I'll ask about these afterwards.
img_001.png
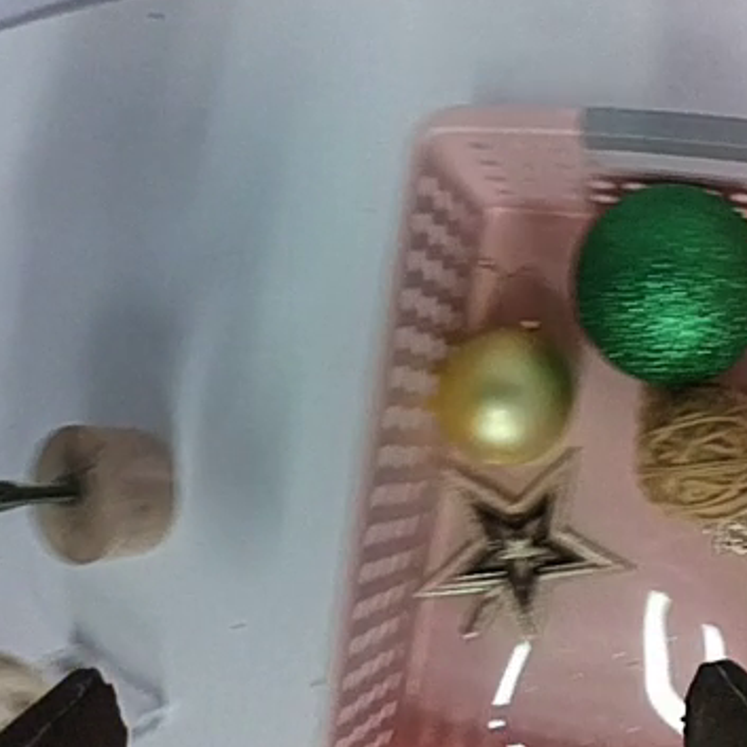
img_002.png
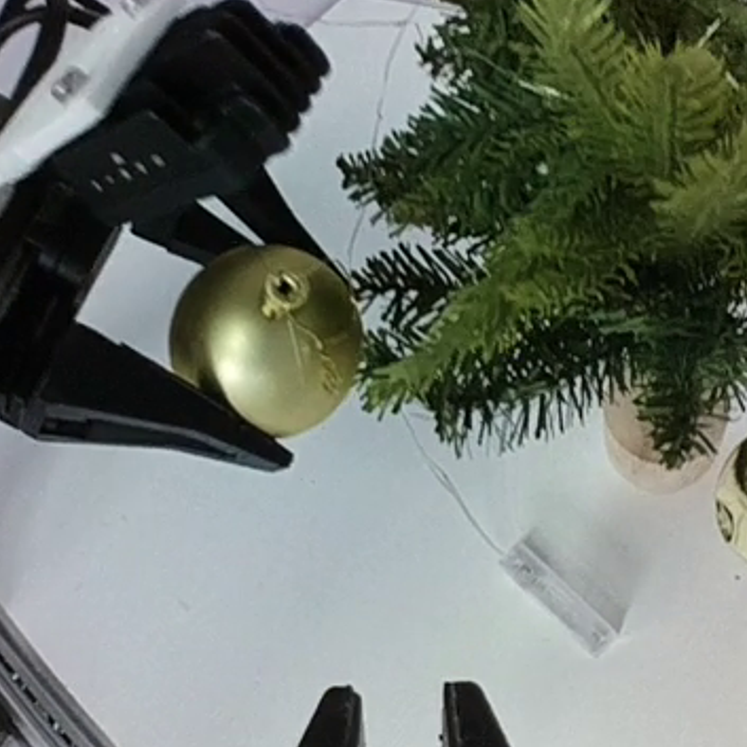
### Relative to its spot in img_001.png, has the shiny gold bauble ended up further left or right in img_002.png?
left

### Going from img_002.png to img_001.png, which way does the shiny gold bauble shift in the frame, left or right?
right

